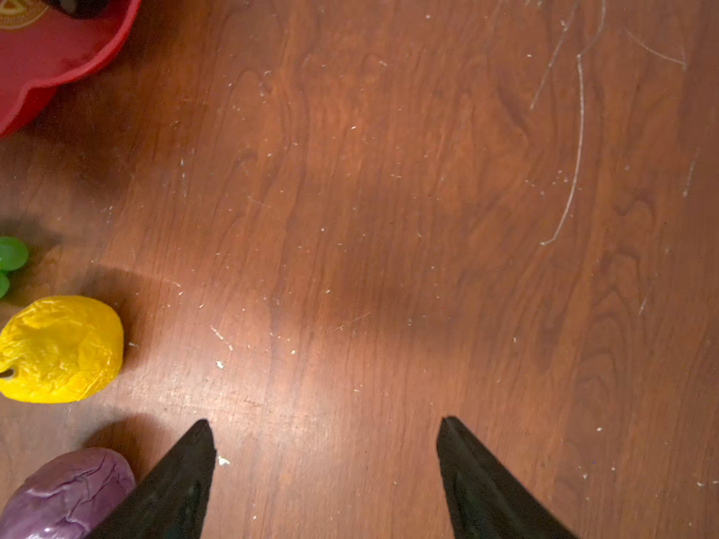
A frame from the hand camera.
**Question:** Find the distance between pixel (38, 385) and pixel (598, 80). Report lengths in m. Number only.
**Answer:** 0.350

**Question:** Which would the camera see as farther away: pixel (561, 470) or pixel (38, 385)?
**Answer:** pixel (561, 470)

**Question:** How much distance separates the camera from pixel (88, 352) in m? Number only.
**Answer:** 0.143

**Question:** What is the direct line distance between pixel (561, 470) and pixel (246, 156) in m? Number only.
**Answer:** 0.270

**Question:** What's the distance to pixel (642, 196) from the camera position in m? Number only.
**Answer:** 0.212

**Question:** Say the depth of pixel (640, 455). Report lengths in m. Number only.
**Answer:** 0.212

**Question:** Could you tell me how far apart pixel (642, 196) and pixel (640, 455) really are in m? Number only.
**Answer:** 0.151

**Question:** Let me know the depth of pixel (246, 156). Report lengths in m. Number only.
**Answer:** 0.186

